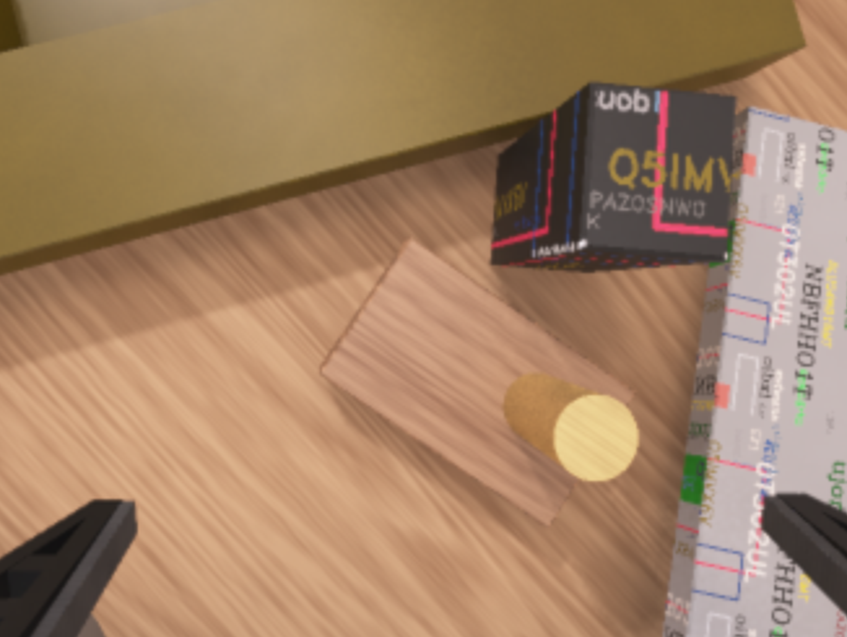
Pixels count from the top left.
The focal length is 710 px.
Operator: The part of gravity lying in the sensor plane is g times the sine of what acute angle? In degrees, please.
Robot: 8
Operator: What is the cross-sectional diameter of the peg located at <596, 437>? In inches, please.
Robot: 0.6
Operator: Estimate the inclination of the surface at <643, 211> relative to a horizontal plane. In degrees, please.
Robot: 0
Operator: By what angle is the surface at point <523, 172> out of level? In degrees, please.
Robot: 90
